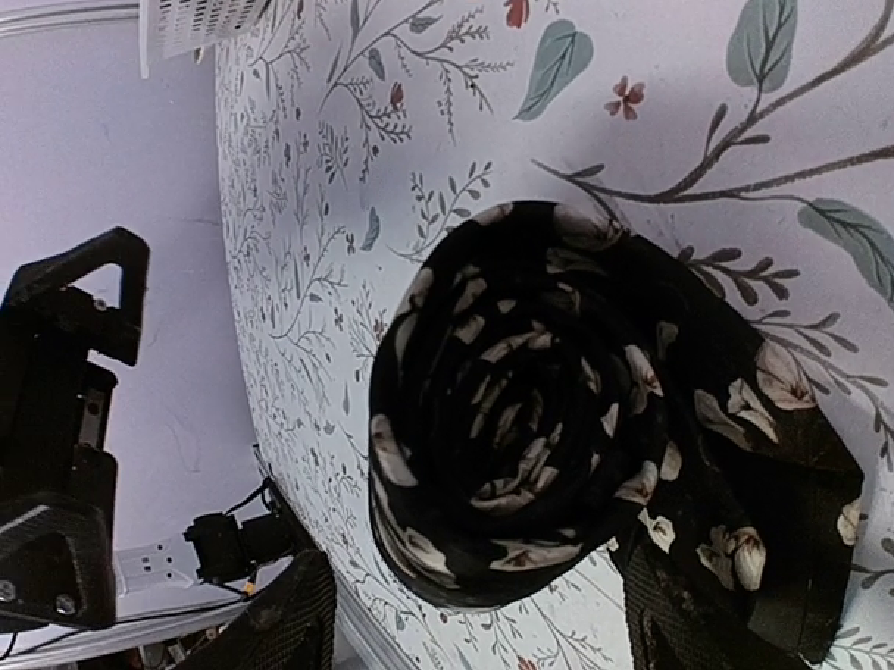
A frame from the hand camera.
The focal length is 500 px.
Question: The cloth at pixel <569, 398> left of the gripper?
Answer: No.

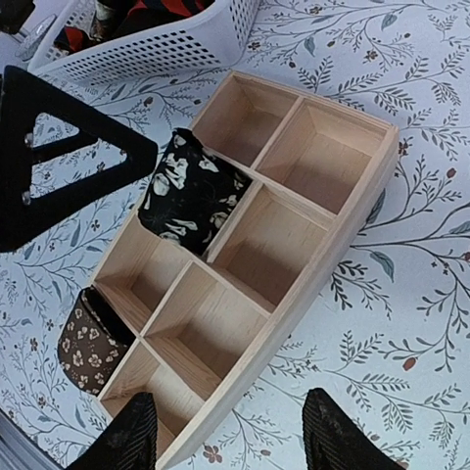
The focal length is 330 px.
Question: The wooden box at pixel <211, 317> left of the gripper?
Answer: Yes.

